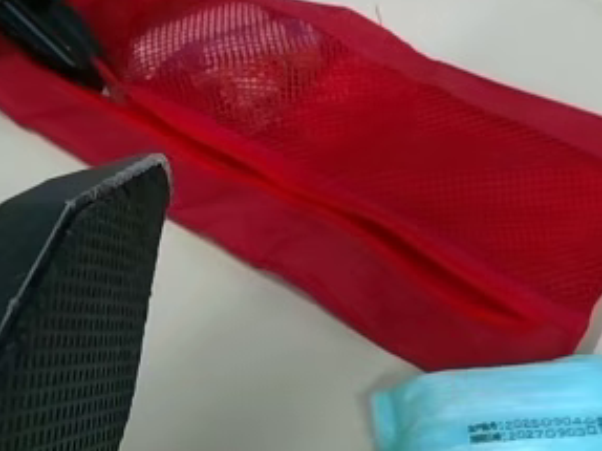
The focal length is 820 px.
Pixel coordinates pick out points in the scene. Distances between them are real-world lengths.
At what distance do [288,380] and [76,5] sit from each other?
292 mm

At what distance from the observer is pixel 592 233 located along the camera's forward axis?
0.370 meters

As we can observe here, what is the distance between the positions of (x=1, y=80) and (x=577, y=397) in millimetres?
318

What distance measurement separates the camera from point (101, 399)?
0.266ft

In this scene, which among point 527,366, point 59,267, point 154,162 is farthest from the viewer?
point 527,366

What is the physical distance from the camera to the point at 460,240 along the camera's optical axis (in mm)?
361

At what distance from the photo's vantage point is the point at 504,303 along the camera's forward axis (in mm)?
333

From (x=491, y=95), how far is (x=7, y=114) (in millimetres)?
261

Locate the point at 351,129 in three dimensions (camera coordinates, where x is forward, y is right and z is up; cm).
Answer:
(41.8, 2.6, 5.0)

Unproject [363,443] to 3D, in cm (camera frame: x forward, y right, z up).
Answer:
(28.5, 2.2, -7.3)

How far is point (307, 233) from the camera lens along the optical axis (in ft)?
1.177

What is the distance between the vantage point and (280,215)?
1.208 feet

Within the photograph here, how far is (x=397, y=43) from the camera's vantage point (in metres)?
0.497

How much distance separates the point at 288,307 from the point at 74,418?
259mm

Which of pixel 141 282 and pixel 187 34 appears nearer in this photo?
pixel 141 282

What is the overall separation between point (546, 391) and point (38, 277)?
0.247m

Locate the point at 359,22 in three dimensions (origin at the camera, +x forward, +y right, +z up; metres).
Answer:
(0.505, 0.037, 0.129)

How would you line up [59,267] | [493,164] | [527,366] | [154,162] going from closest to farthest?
[59,267] → [154,162] → [527,366] → [493,164]

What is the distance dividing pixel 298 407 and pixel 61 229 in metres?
0.231

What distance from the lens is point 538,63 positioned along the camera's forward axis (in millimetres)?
503

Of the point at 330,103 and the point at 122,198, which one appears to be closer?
the point at 122,198

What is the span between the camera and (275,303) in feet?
1.096
